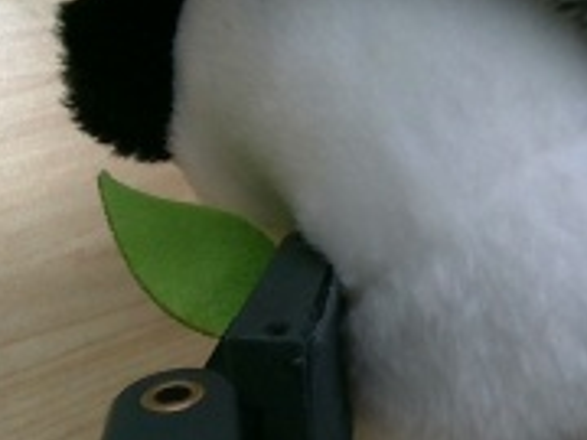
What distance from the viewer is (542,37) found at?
0.091 metres

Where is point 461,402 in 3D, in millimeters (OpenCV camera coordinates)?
(21, 23, 86)

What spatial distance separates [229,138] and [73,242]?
0.069 metres

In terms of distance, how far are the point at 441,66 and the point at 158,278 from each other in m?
0.050

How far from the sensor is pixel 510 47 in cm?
9.2

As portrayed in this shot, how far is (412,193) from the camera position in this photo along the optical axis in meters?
0.097

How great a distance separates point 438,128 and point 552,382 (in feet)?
0.122

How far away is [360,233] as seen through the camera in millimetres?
88

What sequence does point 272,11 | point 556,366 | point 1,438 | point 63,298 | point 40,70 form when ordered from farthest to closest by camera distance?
1. point 40,70
2. point 63,298
3. point 1,438
4. point 272,11
5. point 556,366

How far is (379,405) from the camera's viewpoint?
90 mm

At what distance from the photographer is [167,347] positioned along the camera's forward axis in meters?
0.151

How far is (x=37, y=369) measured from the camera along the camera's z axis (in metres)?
0.144

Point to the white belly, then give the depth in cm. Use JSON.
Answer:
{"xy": [520, 314], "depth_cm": 9.1}

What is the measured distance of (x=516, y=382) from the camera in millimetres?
90

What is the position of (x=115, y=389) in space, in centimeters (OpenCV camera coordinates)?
(-3.3, 3.3, 14.3)

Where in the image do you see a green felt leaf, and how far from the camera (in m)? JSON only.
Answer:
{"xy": [187, 255], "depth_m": 0.108}

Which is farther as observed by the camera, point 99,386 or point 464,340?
point 99,386

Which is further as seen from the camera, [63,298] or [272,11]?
[63,298]
